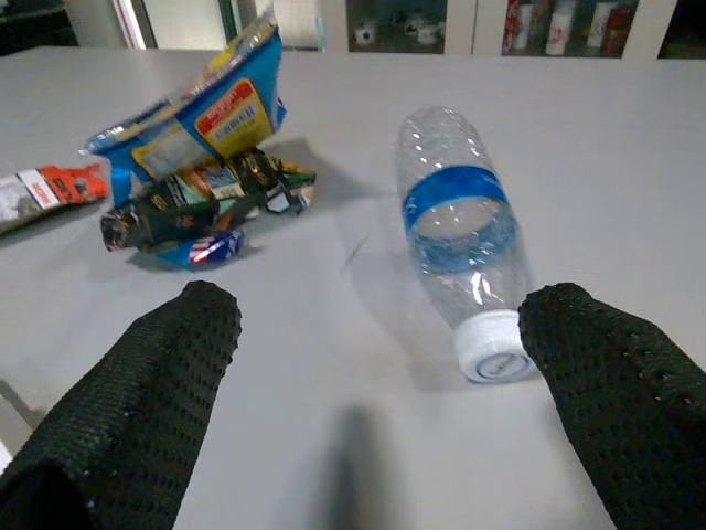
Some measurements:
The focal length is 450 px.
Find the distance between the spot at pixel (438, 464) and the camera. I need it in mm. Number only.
152
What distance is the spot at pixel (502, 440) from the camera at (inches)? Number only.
6.2
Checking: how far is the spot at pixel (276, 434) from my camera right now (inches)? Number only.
6.5
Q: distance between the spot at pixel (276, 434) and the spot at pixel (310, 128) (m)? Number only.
0.300
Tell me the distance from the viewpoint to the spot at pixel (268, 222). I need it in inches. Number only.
11.0
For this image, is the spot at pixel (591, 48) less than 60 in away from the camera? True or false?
true
